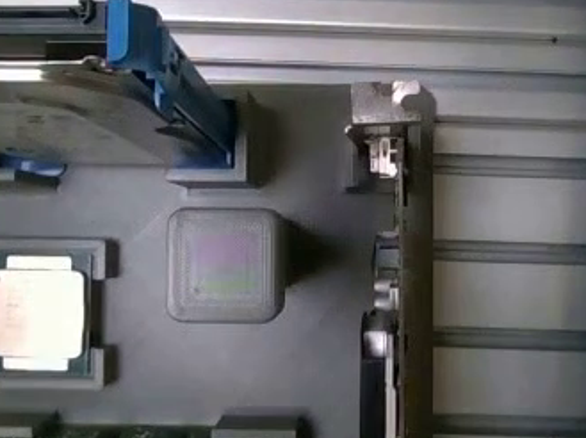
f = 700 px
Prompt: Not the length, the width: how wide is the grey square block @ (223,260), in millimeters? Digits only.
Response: 29

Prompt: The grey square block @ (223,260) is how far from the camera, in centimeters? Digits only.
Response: 17.4

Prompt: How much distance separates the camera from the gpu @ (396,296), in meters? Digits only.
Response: 0.241

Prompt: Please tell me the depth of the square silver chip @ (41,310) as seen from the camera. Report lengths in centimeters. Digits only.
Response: 29.6

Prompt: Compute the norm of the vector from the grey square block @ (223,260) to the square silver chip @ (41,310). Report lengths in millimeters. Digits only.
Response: 159

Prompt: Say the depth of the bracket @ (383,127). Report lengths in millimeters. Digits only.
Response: 206

